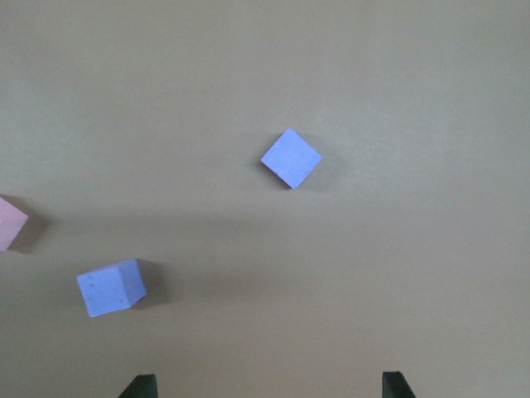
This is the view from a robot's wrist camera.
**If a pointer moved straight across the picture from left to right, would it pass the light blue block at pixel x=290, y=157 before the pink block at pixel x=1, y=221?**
No

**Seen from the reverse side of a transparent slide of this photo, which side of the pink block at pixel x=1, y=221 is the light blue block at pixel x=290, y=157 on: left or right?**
Left

